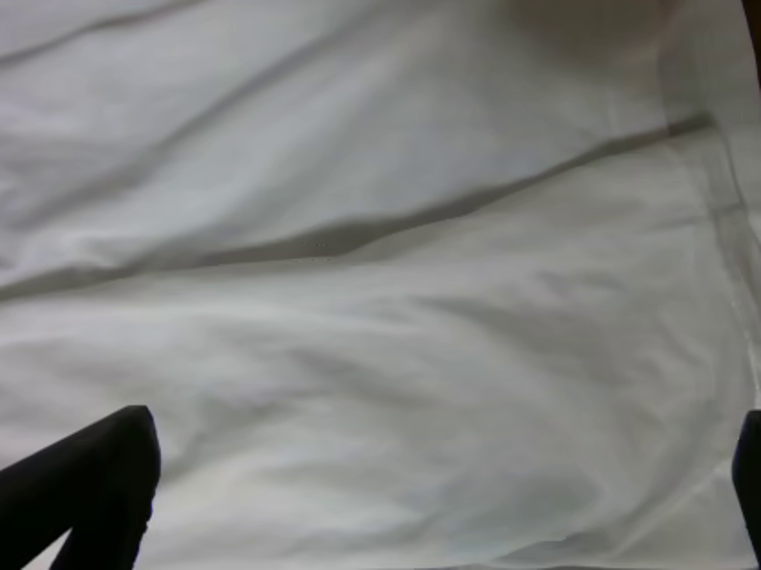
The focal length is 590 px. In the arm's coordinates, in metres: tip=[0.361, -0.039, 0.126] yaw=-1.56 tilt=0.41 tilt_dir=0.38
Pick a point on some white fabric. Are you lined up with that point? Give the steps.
White fabric: at (324, 196)
Where the gripper would land: (500, 315)
Offset right in the image ~ -0.072 m
Offset up in the image ~ 0.046 m
Image right, in the arm's axes = (cos(yaw), sin(yaw)) = (cos(-1.56), sin(-1.56)) = (0.011, -1.000)
Image up, in the arm's axes = (-sin(yaw), cos(yaw)) = (1.000, 0.011)
Move = offset right * image right + offset up * image up = -0.072 * (0.011, -1.000) + 0.046 * (1.000, 0.011) = (0.045, 0.073) m
Goal = tip + move = (0.361, -0.039) + (0.045, 0.073) = (0.406, 0.034) m
Length of the move = sqrt(0.045**2 + 0.073**2) = 0.086 m
Lined up (within 0.02 m)? 0.086 >= 0.02, so no
